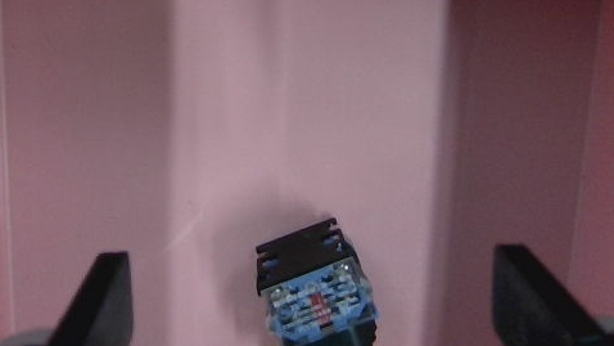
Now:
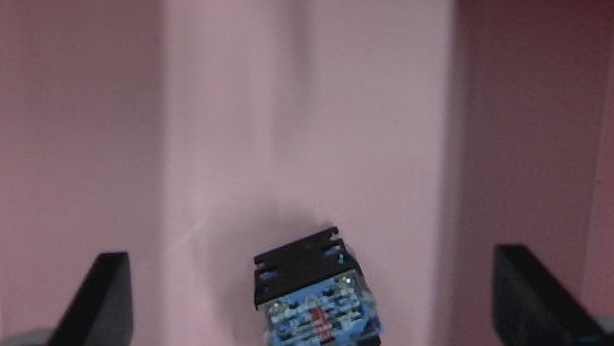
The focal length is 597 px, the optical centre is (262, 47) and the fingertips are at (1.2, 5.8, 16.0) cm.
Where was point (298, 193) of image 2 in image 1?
[298, 187]
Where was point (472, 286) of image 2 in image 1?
[463, 276]
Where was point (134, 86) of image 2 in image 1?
[142, 85]
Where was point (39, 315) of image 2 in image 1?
[44, 311]
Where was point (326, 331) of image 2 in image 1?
[325, 315]
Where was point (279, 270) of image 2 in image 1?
[280, 258]
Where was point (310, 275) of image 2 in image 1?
[310, 263]
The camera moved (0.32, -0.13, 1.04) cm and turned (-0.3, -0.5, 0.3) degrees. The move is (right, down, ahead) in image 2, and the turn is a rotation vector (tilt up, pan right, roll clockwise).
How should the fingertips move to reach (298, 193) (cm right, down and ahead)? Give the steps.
Match in image 1: (298, 187)
Lens distortion: small
Corrected for the turn = (298, 187) rotated by (0.3, 0.5, -0.3) degrees = (304, 184)
Shift in y = 184 - 193 = -9 px, too small to triangulate
Depth: about 21.0 cm
Right of the camera = (x - centre x) * depth / focal length = (298 - 262) * 21.0 / 597 = 1.3 cm
Down from the camera = (y - centre y) * depth / focal length = (193 - 47) * 21.0 / 597 = 5.1 cm
From the fingertips = (right, down, depth) - fingertips = (1.3, 5.1, 21.0) - (1.2, 5.8, 16.0) = (0.1, -0.7, 5.0) cm
If I closed now, would that point be between the fingertips? no
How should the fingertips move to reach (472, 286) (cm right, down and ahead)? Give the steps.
Match in image 1: (463, 276)
Lens distortion: small
Corrected for the turn = (463, 276) rotated by (0.3, 0.5, -0.3) degrees = (470, 272)
Shift in y = 272 - 286 = -14 px
Pixels from centre = 272 - 47 = 225 px
Depth = (focal length * move down - pixels from centre * move ahead) / shift = (597 * (-0.13) - 225 * 1.04) / (-14) = (-77.61 - 234) / (-14) = -311.61 / (-14) = 22.3 cm
Right of the camera = (x - centre x) * depth / focal length = (472 - 262) * 22.3 / 597 = 7.8 cm
Down from the camera = (y - centre y) * depth / focal length = (286 - 47) * 22.3 / 597 = 8.9 cm
From the fingertips = (right, down, depth) - fingertips = (7.8, 8.9, 22.3) - (1.2, 5.8, 16.0) = (6.6, 3.1, 6.3) cm
If I closed now, would that point be between the fingertips? no
